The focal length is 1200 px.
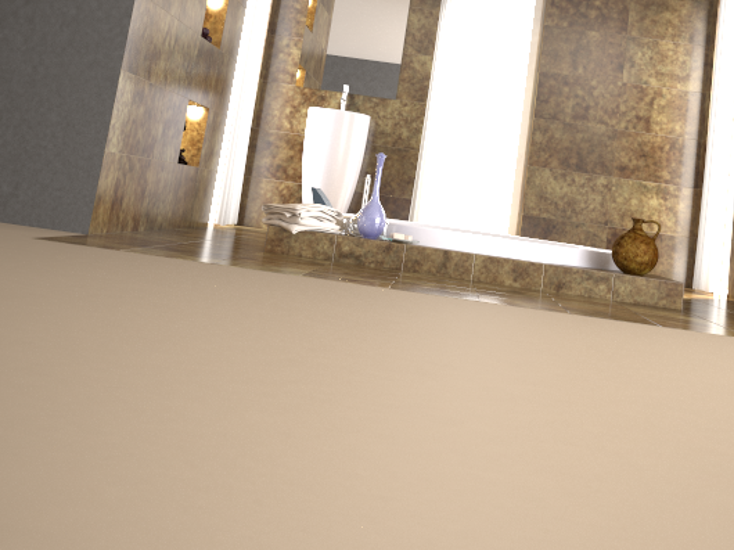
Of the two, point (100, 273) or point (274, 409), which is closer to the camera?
point (274, 409)

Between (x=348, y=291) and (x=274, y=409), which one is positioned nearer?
(x=274, y=409)

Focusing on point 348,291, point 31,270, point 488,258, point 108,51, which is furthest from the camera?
point 488,258

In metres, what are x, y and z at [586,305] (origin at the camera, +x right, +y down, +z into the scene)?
(0.91, 0.13, 5.18)

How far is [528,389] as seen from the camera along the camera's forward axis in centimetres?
237

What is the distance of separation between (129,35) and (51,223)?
86 cm

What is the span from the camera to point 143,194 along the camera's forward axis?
619 cm

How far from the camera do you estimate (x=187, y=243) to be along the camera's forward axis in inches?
227

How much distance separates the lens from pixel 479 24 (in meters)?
8.98

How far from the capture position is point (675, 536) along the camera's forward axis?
1380 millimetres

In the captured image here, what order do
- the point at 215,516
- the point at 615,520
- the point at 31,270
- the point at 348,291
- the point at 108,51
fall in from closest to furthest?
1. the point at 215,516
2. the point at 615,520
3. the point at 31,270
4. the point at 348,291
5. the point at 108,51

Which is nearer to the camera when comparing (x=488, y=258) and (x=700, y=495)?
(x=700, y=495)

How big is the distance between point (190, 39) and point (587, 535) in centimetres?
553

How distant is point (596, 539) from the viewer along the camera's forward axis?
132cm

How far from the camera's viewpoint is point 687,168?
896 centimetres

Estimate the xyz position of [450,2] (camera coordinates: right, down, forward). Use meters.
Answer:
(0.63, -2.02, 8.98)

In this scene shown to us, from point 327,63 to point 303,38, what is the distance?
0.87 feet

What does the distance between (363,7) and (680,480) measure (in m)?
7.70

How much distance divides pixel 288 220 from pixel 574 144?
3.67 meters

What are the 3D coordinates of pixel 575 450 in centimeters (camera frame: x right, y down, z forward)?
(29, 24, 180)

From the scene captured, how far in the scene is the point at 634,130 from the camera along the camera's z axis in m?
8.97

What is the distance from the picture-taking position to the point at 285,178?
9156mm

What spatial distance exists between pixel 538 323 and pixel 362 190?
5.28 meters
